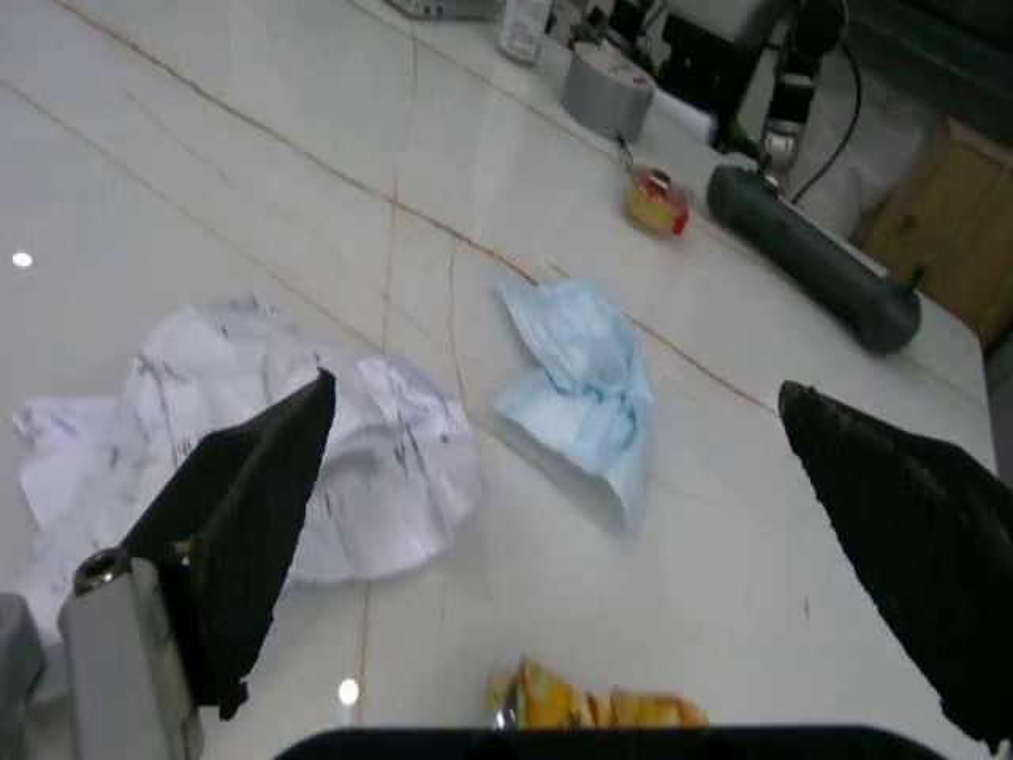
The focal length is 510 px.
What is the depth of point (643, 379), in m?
0.298
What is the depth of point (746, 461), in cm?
30.9
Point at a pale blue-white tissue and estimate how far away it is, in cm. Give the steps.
Position in the image: (586, 402)
Edges: (499, 397), (652, 404)
Apparent size = √((652 − 499)² + (404 − 397)²) = 153 px
Actual size ≈ 8.8 cm
Distance from the camera = focal length × actual size / apparent size = 510 × 8.8 / 153 = 29.3 cm
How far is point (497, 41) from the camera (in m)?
0.677
